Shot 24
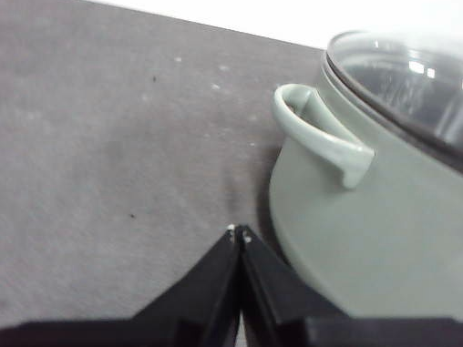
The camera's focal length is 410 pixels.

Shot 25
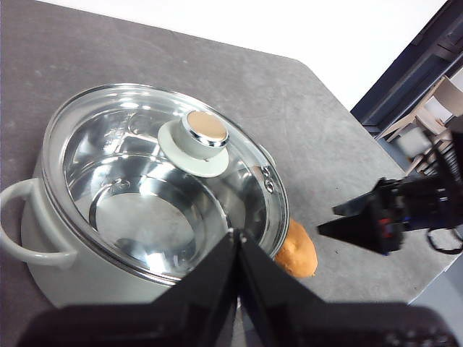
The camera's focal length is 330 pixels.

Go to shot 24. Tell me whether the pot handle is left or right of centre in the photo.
right
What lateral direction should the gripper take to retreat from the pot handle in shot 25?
right
